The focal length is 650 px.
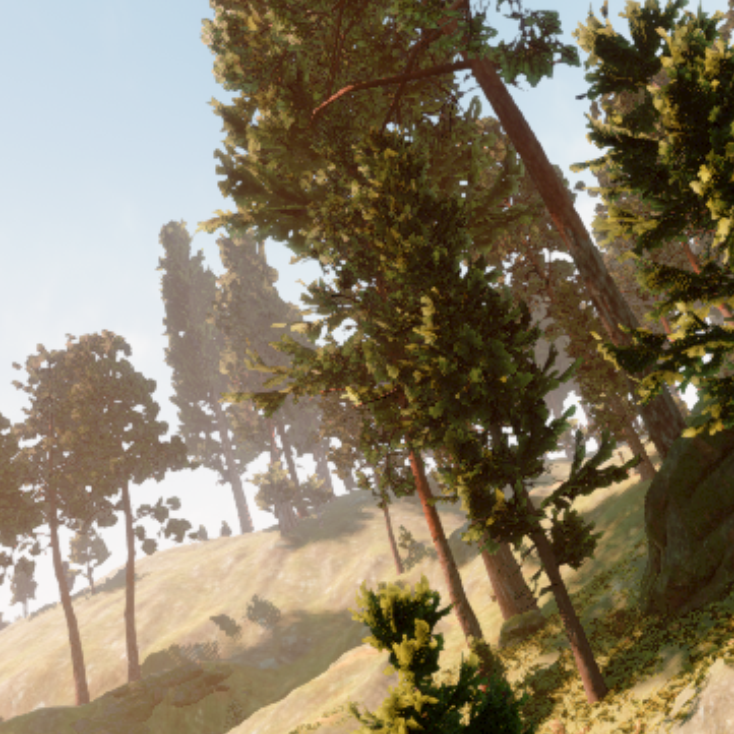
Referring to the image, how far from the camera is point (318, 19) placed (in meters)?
36.2

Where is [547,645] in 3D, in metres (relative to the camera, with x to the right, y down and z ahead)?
(8.79, 13.20, 30.59)

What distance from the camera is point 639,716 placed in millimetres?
17861

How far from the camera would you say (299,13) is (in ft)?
115

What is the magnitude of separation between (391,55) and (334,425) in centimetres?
3947

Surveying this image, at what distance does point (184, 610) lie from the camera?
8047 centimetres

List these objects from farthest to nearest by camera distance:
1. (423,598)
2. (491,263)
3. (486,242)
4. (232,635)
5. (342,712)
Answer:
(232,635), (491,263), (486,242), (342,712), (423,598)

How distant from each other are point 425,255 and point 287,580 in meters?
62.0

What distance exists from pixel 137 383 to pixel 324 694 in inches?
1732

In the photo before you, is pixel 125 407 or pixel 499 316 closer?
pixel 499 316

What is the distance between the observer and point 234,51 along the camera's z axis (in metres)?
35.9

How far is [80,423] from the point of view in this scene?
246 feet

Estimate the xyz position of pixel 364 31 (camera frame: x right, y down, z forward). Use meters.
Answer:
(0.11, -19.90, 38.05)

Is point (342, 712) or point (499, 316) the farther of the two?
point (342, 712)

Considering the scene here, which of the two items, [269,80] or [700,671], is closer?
[700,671]

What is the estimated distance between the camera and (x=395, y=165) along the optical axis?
1097 inches

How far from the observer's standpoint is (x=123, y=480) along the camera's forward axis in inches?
2642

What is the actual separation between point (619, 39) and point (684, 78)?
17.2 feet

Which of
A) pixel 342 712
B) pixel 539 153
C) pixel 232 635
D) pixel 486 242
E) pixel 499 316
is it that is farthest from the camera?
pixel 232 635

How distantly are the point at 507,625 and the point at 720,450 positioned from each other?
17400 mm

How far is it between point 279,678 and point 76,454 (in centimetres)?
3182

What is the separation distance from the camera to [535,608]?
35.5 meters

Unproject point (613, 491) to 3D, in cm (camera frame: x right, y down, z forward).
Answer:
(2027, 1006, 5100)
